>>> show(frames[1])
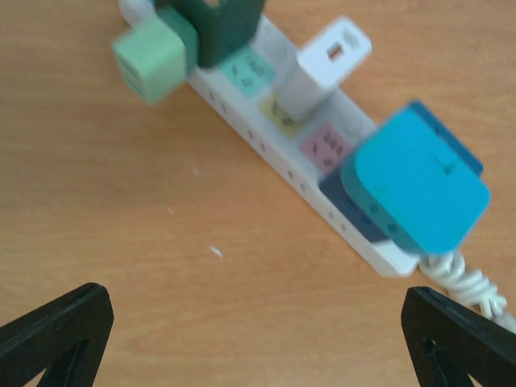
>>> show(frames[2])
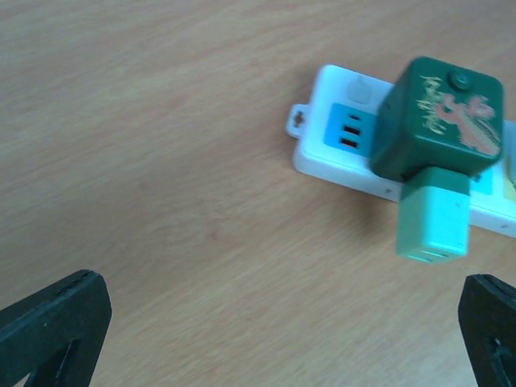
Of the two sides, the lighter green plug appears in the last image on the right.
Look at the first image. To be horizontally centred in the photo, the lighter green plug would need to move right.
